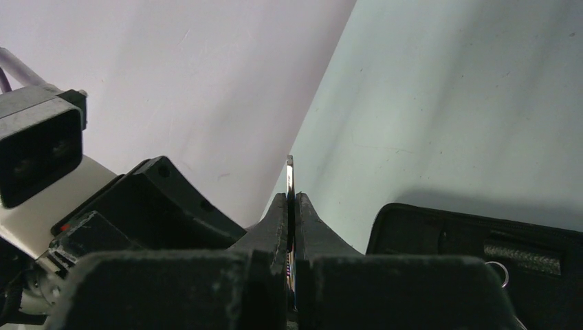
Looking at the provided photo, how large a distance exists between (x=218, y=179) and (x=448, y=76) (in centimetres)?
57.8

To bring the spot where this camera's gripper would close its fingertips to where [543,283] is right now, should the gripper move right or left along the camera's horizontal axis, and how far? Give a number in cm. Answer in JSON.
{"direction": "right", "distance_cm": 18.9}

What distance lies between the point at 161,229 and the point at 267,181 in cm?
65.2

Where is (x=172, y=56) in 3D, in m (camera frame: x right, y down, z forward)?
(-0.280, -0.255, 0.679)

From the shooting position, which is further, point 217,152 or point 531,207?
point 217,152

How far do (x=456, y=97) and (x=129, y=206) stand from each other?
1.225ft

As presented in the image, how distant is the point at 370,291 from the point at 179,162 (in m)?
0.76

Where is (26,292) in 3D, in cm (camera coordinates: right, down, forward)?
(-16.9, 8.0, 18.5)

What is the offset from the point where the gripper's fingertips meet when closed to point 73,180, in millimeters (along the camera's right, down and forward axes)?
(-123, -9, 14)

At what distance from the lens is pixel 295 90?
80.0 centimetres

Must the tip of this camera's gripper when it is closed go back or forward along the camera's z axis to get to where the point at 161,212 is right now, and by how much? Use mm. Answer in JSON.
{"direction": "forward", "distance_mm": 21}

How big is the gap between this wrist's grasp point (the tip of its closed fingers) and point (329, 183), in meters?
0.40

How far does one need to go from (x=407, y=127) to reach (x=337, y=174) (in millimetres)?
158

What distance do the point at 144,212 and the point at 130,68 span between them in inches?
24.08

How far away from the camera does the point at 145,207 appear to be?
168mm

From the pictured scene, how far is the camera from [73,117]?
0.468 ft

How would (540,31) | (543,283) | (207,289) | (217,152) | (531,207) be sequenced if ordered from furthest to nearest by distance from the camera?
(217,152), (540,31), (531,207), (543,283), (207,289)

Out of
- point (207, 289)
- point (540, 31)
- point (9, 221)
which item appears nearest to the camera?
point (207, 289)

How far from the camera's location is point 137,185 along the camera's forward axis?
0.548 feet

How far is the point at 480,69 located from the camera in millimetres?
351

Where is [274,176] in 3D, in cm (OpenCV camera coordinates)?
(-5.4, 2.8, 82.8)

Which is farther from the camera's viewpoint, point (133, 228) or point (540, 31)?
point (540, 31)

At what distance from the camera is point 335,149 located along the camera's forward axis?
1.874ft

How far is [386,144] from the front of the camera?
1.475 ft

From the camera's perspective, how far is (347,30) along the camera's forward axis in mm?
726

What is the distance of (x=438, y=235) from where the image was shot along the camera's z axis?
307mm

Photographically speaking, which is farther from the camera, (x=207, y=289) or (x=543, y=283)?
(x=543, y=283)
